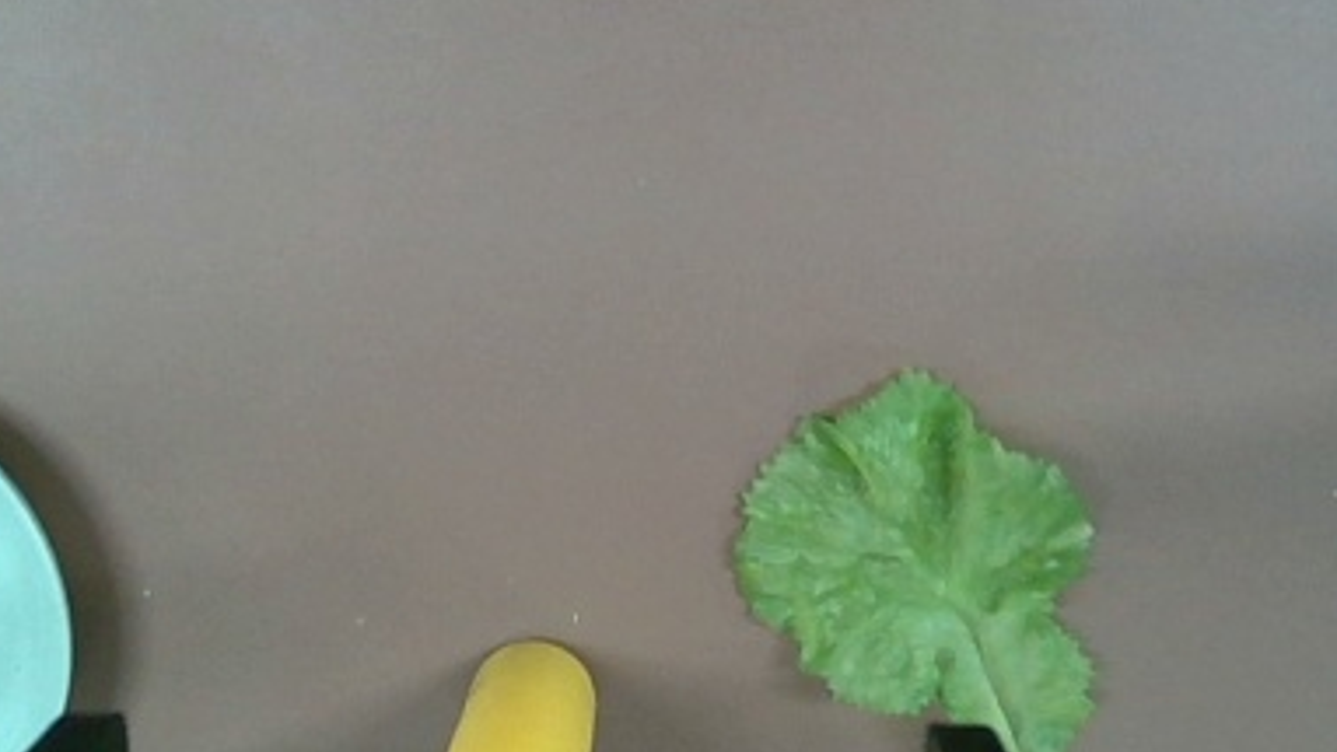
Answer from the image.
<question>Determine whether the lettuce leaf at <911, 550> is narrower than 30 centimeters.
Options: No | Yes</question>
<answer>Yes</answer>
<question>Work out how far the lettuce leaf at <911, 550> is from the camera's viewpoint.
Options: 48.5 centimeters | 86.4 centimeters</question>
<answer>48.5 centimeters</answer>
